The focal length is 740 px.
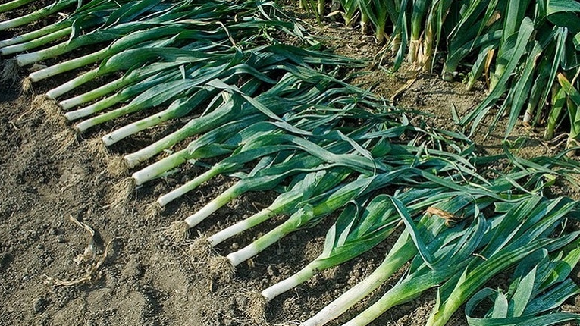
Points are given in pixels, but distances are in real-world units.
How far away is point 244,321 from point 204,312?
0.12 metres

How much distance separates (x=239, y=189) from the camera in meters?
2.32

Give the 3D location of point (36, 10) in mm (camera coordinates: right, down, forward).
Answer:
(-1095, -655, 3187)

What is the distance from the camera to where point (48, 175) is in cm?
251

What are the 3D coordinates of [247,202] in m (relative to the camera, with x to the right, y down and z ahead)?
(-0.14, 0.13, 2.39)

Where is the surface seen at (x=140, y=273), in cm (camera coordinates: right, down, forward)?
(-45, 33, 222)

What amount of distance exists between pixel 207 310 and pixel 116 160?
2.20 feet

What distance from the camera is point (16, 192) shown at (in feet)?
8.06

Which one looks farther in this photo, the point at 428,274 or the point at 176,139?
the point at 176,139

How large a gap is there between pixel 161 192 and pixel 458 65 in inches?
48.9

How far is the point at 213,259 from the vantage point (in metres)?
2.23

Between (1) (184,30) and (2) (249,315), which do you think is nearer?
(2) (249,315)

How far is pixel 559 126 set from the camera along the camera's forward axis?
2.63 meters

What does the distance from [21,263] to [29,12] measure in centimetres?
138

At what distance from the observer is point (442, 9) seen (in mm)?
2559

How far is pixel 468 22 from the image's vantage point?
259cm

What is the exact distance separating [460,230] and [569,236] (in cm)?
32

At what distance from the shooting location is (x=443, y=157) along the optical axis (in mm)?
2399

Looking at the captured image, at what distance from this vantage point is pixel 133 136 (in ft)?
8.58

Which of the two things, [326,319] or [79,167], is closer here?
[326,319]

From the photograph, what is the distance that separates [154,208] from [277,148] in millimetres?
439
